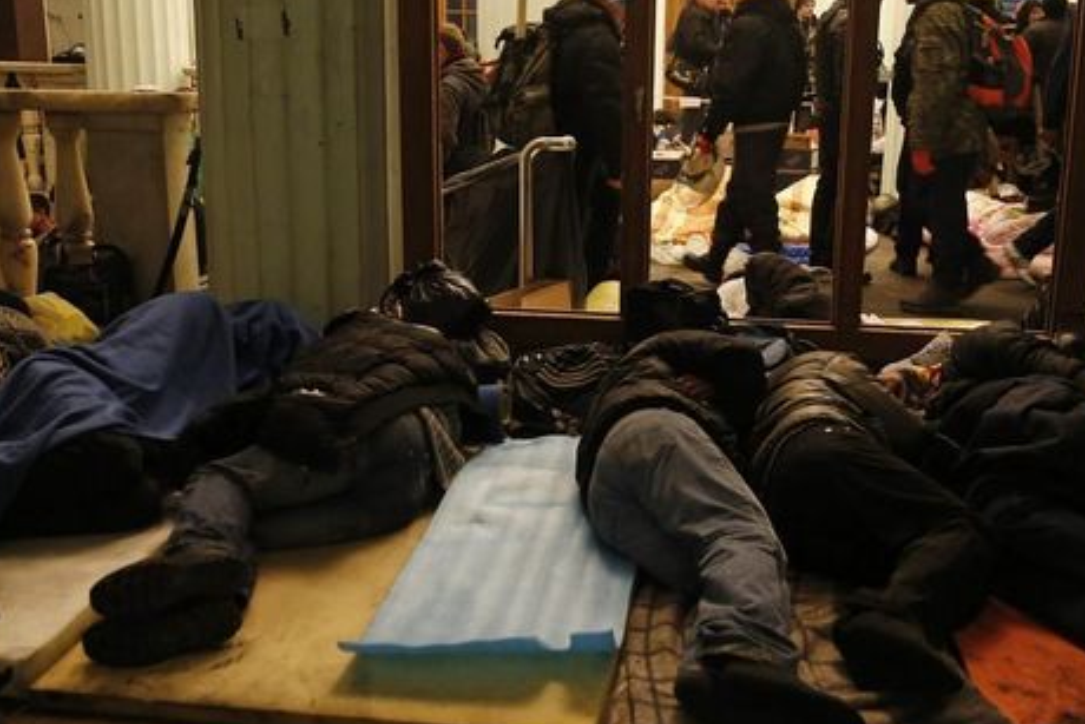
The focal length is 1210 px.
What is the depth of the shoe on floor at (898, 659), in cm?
232.0
